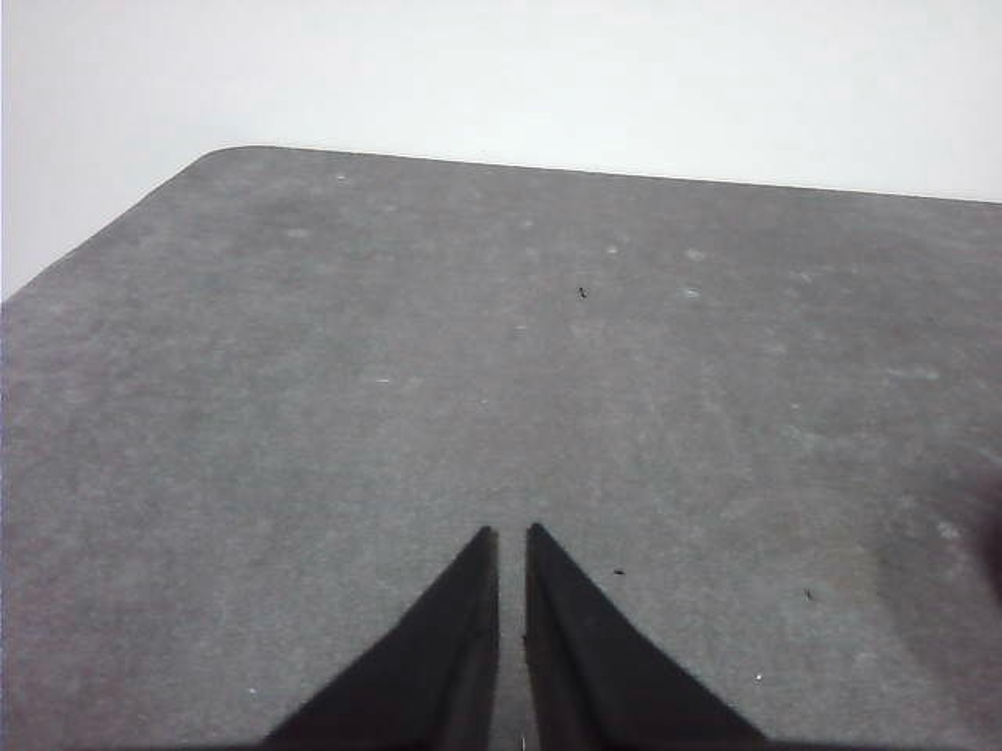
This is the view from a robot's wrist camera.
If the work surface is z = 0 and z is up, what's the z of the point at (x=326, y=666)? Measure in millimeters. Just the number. 0
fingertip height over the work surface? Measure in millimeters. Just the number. 121
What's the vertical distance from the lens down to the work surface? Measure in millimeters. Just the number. 212
